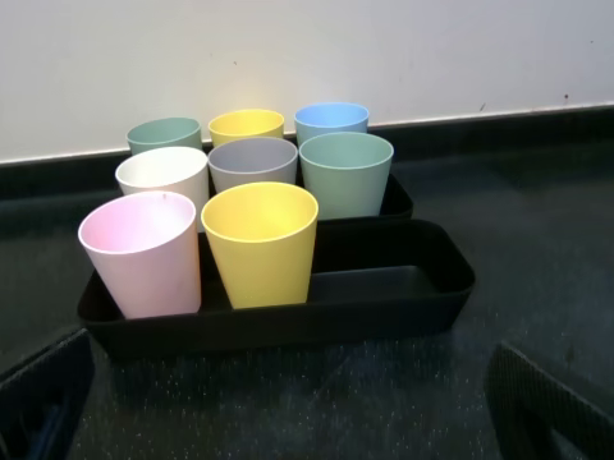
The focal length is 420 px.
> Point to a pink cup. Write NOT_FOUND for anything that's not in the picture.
(x=142, y=257)
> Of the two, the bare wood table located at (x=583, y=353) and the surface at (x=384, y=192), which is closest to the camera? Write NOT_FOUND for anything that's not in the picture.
NOT_FOUND
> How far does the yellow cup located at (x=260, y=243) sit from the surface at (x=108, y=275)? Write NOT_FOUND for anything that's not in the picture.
approximately 10.0 centimeters
